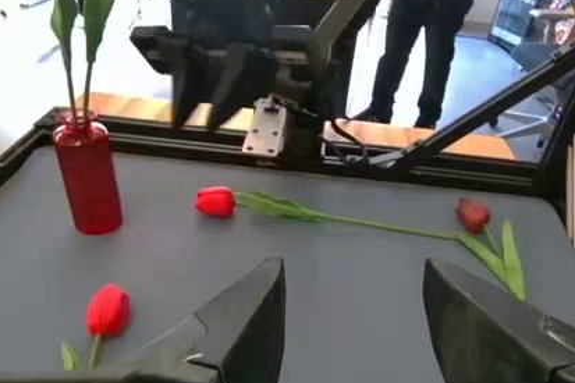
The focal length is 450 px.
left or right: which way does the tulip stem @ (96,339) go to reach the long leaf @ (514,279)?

right

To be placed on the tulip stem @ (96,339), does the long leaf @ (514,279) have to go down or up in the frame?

down

